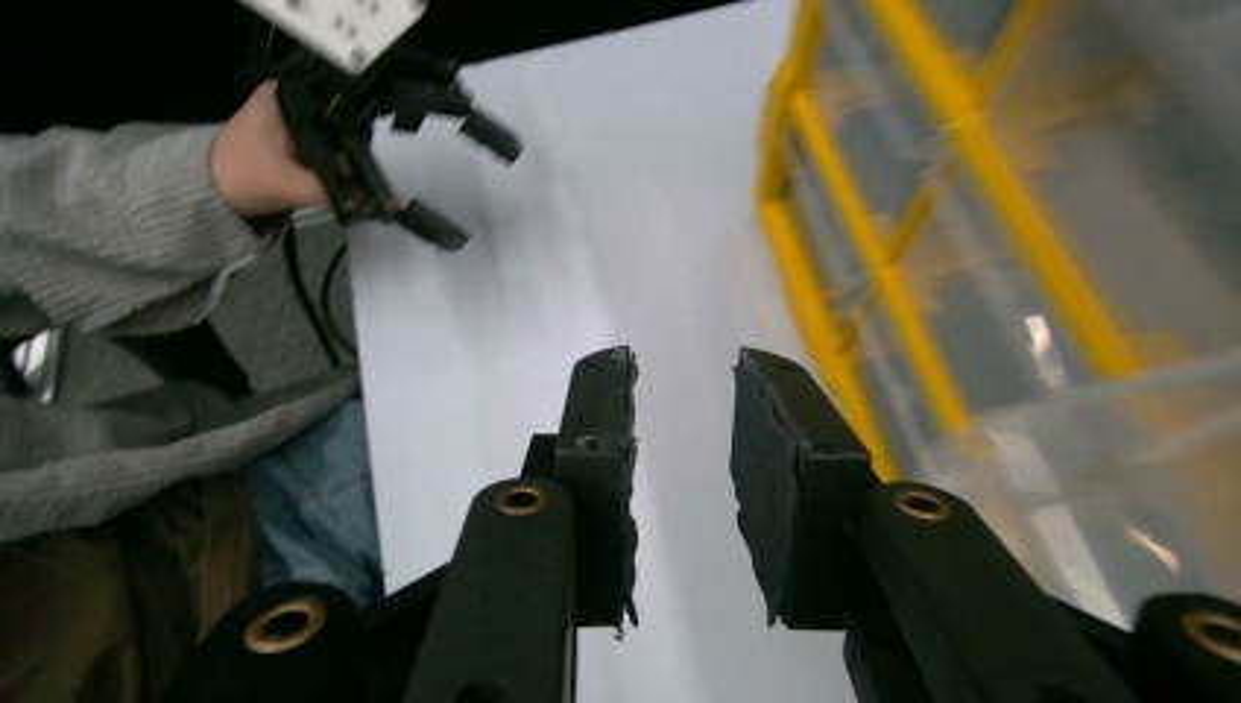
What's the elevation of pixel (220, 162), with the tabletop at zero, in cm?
11.4
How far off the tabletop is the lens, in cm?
38.4
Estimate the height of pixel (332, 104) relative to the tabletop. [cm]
14.9
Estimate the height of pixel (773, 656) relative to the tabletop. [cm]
0.0
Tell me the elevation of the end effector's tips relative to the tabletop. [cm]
28.1
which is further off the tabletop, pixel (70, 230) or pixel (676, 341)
pixel (70, 230)
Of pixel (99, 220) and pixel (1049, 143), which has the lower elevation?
pixel (99, 220)
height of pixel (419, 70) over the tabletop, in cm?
12.8
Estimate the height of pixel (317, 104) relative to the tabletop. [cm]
15.0
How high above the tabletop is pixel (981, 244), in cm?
19.1
